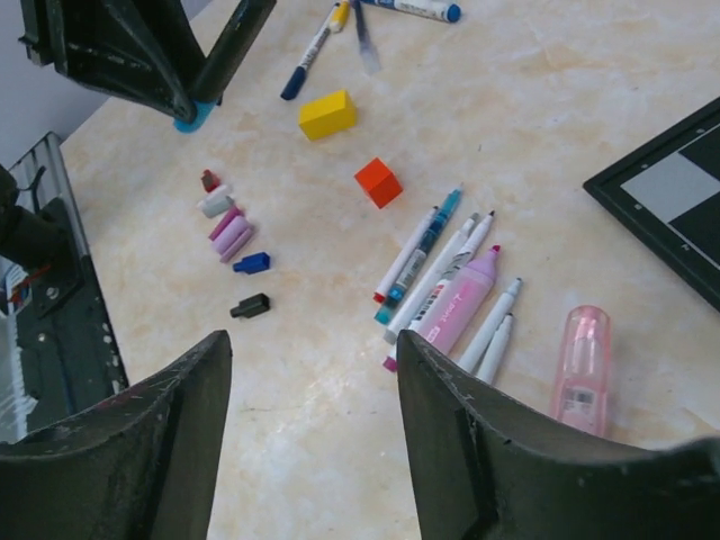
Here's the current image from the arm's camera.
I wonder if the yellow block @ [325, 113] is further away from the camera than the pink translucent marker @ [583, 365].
yes
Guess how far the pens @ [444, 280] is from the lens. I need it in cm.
roughly 33.7 cm
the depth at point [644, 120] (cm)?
roughly 34.3 cm
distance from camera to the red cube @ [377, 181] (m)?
roughly 0.384 m
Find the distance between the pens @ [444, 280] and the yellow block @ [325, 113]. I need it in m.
roughly 0.213 m
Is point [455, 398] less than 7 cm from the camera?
no
